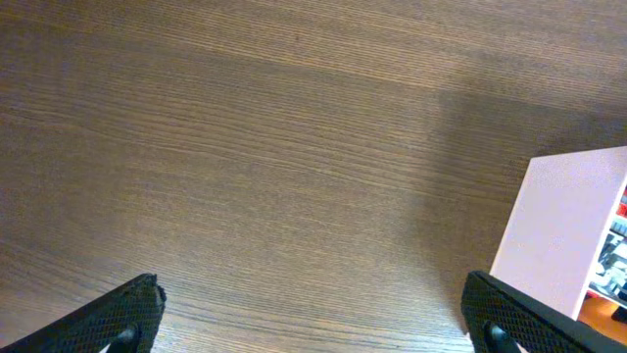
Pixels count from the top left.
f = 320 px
Query: The white-walled box near <571, 191> — how far ahead of the fingertips along the approach axis in inches?
Result: 5.5 inches
Query: What's the horizontal offset of the white-walled box near <571, 191> from the tool tip in this view in inches?
Result: right 7.7 inches
